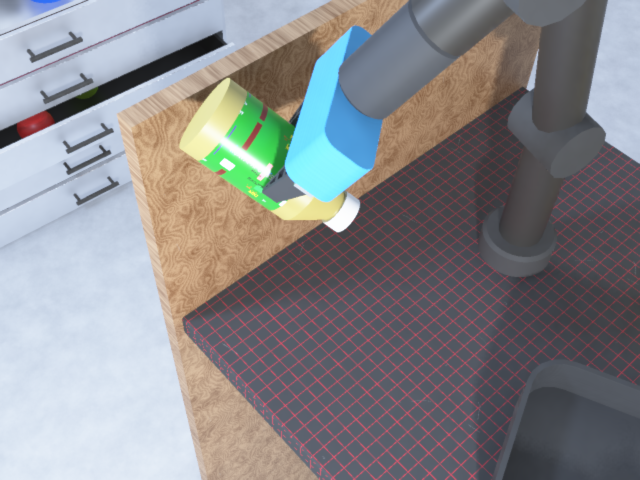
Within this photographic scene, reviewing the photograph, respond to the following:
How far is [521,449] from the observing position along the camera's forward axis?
29.77 inches

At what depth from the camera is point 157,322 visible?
5.957 feet

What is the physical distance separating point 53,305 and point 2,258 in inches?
7.67

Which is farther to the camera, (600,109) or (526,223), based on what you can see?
(600,109)

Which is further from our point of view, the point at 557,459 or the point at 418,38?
the point at 557,459

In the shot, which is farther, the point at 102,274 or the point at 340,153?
the point at 102,274

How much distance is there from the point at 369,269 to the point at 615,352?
267mm

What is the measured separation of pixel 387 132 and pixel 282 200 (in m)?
0.350

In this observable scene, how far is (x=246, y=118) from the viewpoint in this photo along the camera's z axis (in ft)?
1.844

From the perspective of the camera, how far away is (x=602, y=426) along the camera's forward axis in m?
0.773

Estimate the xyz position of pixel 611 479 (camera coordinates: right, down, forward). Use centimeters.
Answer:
(26.6, 21.8, 74.1)

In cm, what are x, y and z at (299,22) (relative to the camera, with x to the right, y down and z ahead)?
(-1.8, -18.7, 69.9)

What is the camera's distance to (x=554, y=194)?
0.802 meters

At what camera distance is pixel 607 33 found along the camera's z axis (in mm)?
2496

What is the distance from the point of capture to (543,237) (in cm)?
87.2

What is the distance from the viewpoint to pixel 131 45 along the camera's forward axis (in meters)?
1.779

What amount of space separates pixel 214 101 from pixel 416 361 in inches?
14.50

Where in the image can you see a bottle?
[255, 153]
